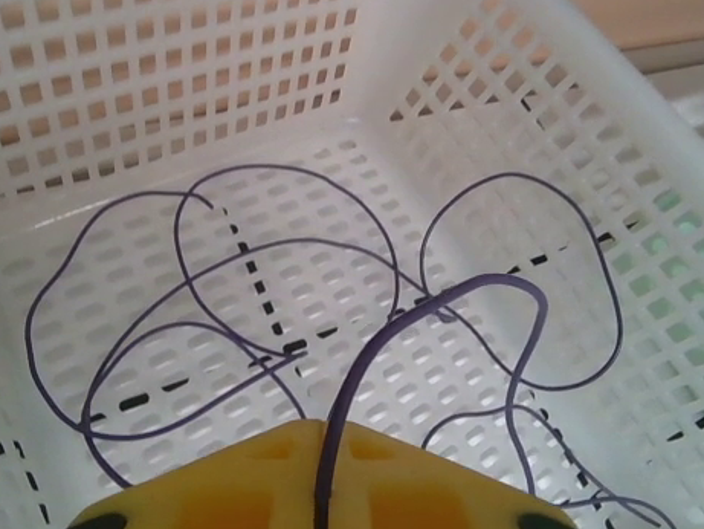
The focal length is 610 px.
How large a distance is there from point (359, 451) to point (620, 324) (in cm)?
18.5

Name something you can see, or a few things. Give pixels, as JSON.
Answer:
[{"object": "purple cable", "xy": [439, 306]}]

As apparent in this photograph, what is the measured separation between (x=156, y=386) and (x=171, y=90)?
4.44 inches

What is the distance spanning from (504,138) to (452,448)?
0.422 feet

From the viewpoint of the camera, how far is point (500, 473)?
24.7cm

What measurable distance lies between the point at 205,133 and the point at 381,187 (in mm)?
86

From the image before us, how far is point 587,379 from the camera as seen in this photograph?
254mm

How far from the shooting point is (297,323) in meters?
0.25

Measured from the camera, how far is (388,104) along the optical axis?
0.945ft

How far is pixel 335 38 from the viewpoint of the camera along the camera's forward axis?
26.1 centimetres

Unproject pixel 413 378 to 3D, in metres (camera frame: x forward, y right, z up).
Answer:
(0.253, 0.025, -0.046)

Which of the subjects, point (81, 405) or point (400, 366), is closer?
point (81, 405)

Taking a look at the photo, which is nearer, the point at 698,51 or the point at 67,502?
the point at 67,502

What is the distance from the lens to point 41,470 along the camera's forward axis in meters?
0.19

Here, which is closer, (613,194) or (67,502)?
(67,502)

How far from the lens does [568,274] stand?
254mm

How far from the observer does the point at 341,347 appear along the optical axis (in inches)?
9.77

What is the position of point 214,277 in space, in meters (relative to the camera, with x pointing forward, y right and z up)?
(0.242, -0.056, -0.005)
